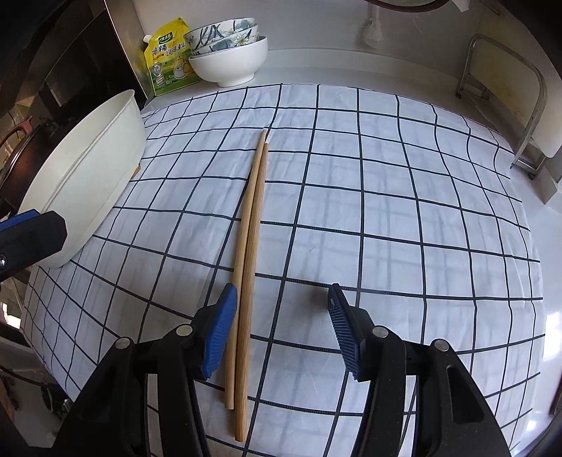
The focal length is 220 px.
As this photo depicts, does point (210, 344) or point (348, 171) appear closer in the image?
point (210, 344)

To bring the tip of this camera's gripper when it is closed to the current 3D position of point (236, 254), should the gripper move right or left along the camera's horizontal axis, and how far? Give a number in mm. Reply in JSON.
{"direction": "left", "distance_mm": 31}

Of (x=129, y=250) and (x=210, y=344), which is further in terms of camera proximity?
(x=129, y=250)

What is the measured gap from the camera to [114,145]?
14.9 cm

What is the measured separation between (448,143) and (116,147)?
1.162 feet

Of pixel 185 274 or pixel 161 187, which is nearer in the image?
pixel 185 274

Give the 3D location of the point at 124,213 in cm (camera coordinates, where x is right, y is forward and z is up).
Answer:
(-16.2, 17.8, 2.6)

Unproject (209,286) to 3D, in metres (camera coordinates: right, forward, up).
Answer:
(-0.048, 0.135, -0.031)

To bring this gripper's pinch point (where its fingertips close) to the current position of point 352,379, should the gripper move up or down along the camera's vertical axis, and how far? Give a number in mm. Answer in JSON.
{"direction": "down", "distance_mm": 43}

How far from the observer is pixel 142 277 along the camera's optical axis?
0.466 feet

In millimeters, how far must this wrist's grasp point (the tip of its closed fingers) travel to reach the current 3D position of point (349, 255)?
50

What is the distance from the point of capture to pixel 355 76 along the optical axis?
0.909 ft

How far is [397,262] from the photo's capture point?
0.128m

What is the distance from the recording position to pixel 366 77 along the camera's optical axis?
0.273 metres

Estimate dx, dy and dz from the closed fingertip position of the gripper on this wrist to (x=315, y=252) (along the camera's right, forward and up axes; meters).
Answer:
(0.020, 0.009, 0.028)

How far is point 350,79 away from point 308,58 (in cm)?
10.4

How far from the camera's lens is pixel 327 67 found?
30.4 cm

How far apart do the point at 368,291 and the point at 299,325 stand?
0.153 feet

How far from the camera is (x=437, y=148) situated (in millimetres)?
173

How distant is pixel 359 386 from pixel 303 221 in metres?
0.113

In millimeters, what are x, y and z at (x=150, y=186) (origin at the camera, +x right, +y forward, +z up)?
(-138, 190, 55)

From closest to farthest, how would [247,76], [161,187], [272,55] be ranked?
[161,187] < [247,76] < [272,55]

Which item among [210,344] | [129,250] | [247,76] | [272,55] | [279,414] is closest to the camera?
[210,344]

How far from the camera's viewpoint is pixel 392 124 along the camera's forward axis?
19.0 centimetres

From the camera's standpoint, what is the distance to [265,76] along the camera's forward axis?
0.301 m

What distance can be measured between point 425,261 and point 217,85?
41.1cm

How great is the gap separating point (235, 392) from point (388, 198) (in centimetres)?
17.0
